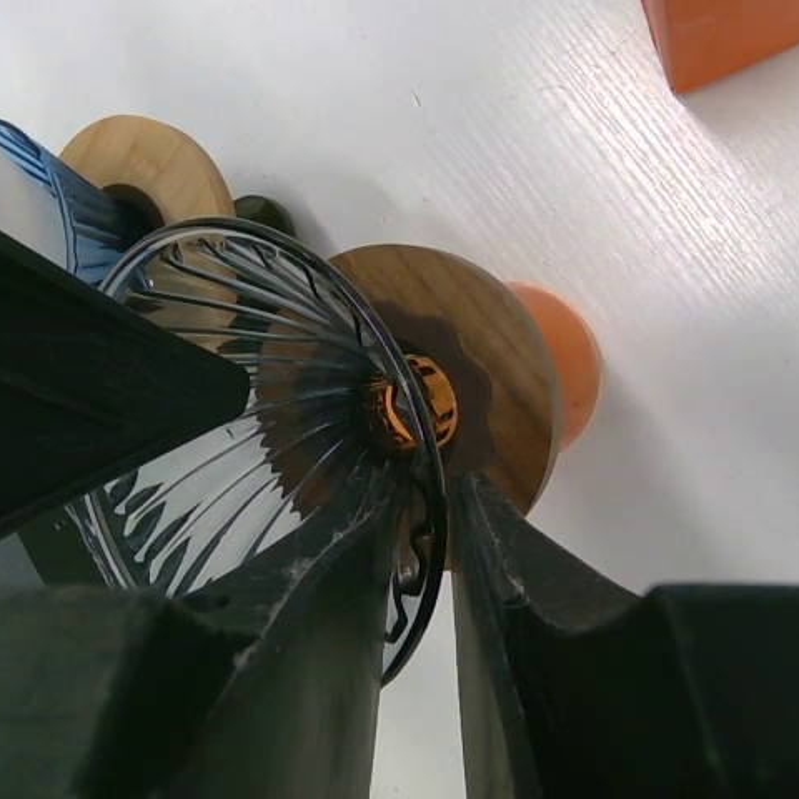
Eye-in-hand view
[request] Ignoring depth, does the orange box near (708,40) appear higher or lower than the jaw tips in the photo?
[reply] higher
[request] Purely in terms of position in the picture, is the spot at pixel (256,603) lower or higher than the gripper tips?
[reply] lower
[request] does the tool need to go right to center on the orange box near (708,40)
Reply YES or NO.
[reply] YES
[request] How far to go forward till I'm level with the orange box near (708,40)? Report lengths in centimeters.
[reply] 16.5 cm
